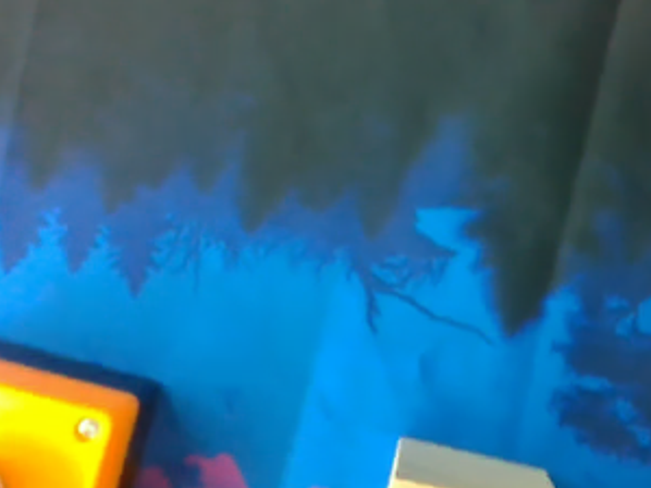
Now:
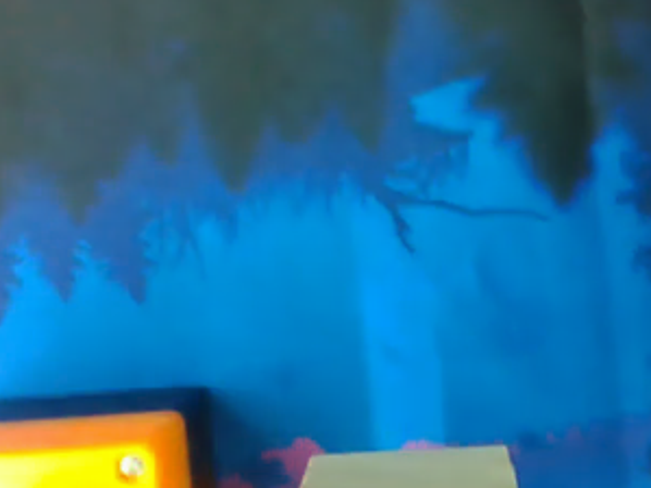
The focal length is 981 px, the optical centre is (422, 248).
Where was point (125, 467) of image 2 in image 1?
[82, 427]
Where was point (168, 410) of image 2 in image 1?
[129, 393]
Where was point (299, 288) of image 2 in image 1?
[269, 329]
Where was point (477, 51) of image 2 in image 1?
[482, 190]
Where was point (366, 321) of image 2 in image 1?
[315, 375]
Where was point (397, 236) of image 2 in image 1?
[365, 314]
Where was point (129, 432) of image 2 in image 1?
[94, 400]
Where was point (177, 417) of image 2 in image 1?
[135, 401]
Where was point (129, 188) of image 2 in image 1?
[161, 199]
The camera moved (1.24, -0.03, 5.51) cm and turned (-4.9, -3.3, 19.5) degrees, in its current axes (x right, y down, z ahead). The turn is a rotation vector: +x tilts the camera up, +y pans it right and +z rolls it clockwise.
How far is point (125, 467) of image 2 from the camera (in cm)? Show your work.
In image 1: (82, 427)
Lens distortion: small
With the camera's turn undone = (82, 427) rotated by (4.9, 3.3, -19.5) degrees = (210, 431)
Shift in x = 210 - 125 = 85 px
Pixels from centre = 210 - 422 = -212 px
Depth = (focal length * move right - pixels from centre * move ahead) / shift = (981 * 1.24 - (-212) * 5.51) / 85 = (1216.44 - (-1168.12)) / 85 = 2384.56 / 85 = 28.1 cm
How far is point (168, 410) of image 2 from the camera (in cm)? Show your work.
In image 1: (129, 393)
Lens distortion: small
With the camera's turn undone = (129, 393) rotated by (4.9, 3.3, -19.5) degrees = (241, 386)
Shift in x = 241 - 168 = 73 px
Pixels from centre = 241 - 422 = -181 px
Depth = (focal length * move right - pixels from centre * move ahead) / shift = (981 * 1.24 - (-181) * 5.51) / 73 = (1216.44 - (-997.31)) / 73 = 2213.75 / 73 = 30.3 cm
